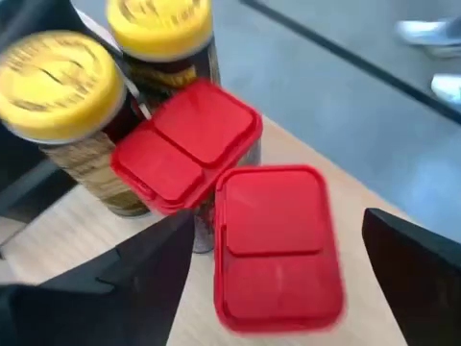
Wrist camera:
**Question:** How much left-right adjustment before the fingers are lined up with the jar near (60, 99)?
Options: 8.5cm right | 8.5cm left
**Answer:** 8.5cm left

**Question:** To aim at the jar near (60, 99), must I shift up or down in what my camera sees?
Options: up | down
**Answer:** up

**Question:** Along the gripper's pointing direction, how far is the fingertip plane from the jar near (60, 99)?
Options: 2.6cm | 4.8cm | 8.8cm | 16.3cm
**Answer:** 2.6cm

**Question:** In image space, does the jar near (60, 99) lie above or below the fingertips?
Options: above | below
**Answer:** above

